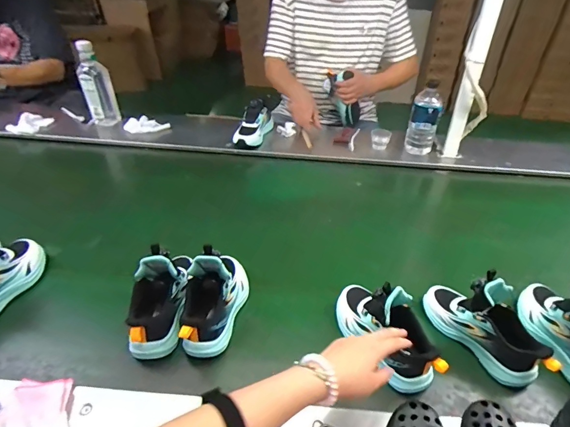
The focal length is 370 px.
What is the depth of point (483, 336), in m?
0.560
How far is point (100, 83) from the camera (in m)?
1.103
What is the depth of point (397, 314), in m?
0.543
